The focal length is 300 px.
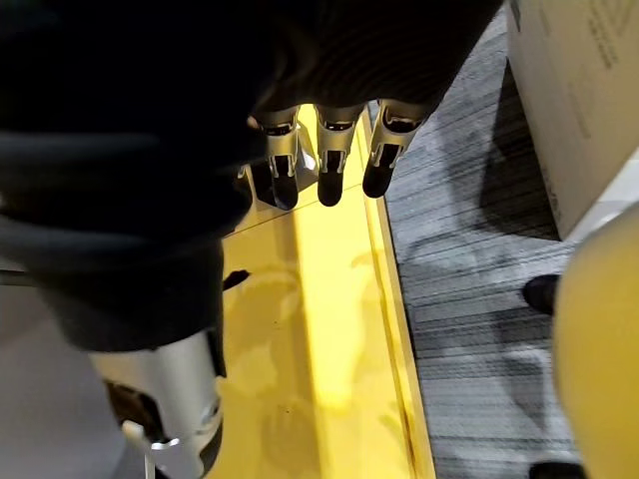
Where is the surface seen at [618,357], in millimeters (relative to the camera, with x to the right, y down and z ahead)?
(138, 48, 133)

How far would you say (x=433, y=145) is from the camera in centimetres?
60.1

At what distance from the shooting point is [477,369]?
0.534 meters

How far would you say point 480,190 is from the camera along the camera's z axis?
550 millimetres

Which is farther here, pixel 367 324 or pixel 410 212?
pixel 410 212

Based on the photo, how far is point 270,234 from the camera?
520 millimetres

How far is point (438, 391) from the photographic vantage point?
56.5cm

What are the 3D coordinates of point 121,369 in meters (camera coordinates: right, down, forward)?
(-0.039, 0.025, 0.063)

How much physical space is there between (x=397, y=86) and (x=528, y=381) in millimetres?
595

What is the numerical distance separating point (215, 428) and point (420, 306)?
0.567m

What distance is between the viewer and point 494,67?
0.556 metres

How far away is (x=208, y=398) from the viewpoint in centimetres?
7.6

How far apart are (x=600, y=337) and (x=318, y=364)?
1.140 feet

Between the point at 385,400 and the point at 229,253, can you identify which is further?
the point at 229,253

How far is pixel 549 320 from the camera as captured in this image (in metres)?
0.488

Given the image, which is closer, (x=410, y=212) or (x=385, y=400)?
(x=385, y=400)

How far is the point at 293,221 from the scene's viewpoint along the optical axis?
49.9 cm

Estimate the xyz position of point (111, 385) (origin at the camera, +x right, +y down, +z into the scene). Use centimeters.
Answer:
(-4.4, 3.0, 6.7)

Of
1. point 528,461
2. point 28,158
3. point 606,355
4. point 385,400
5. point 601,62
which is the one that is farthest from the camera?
point 528,461

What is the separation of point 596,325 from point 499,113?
1.737 feet

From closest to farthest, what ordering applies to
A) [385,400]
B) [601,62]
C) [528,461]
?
[601,62] < [385,400] < [528,461]

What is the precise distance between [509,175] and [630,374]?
0.490m
